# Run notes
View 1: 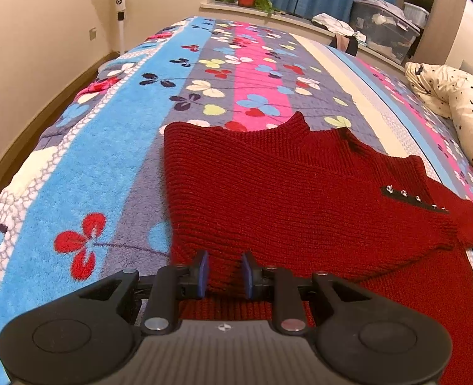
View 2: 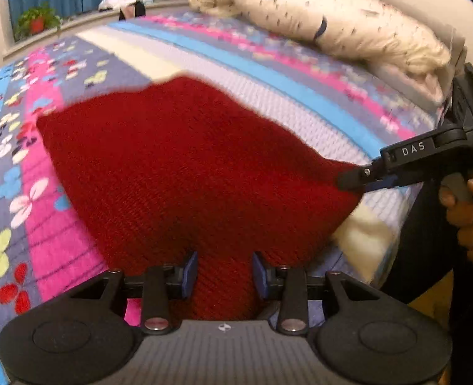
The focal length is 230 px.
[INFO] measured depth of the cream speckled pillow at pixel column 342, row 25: 69.9 cm
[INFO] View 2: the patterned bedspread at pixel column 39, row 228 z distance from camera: 20.8 cm
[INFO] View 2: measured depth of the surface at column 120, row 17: 132.6 cm
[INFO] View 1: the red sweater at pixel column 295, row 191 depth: 23.1 cm
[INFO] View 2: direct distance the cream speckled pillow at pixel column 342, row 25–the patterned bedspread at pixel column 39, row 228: 111.3 cm
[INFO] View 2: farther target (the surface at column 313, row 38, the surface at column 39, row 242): The surface at column 313, row 38
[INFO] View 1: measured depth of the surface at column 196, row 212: 17.6 cm
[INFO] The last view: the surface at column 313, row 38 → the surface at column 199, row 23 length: 59.3 cm
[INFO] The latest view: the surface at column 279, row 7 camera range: 84.6 cm
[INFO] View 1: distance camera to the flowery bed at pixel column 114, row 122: 28.5 cm
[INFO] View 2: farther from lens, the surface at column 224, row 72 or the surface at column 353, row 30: The surface at column 353, row 30
